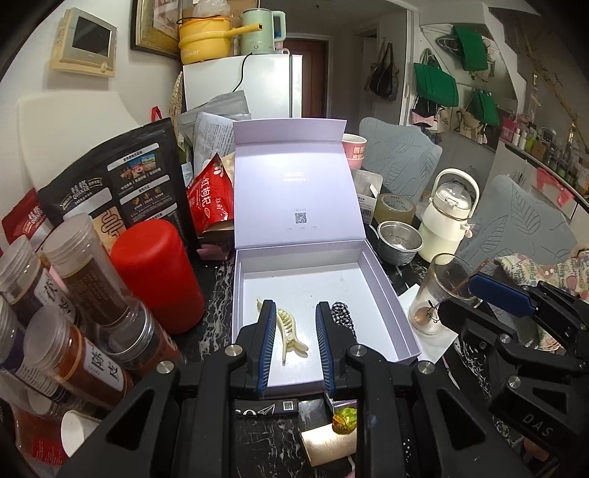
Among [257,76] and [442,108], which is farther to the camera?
[442,108]

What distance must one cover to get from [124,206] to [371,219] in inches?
19.38

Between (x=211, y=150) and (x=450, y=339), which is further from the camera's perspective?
(x=211, y=150)

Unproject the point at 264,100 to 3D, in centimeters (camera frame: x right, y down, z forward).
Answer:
(-11.9, -62.7, 80.2)

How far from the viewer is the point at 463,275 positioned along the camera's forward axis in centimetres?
26.2

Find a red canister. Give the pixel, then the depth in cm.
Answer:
(158, 276), 22.5 cm

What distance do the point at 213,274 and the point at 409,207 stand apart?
47.4cm

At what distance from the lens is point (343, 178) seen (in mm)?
406

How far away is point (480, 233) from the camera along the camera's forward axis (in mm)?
479

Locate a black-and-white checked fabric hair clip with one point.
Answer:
(342, 313)

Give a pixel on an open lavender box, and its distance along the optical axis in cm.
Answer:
[387, 291], 30.9 cm

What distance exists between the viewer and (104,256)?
0.15 metres

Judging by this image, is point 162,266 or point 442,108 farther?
point 442,108

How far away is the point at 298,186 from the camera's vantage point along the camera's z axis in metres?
0.39

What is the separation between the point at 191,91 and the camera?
0.70 meters

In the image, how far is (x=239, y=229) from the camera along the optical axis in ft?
1.19

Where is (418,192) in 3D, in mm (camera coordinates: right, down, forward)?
(367, -166, 575)

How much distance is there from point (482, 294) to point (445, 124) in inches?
87.78

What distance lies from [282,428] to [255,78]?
105.7 centimetres

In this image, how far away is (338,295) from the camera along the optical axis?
0.35 meters
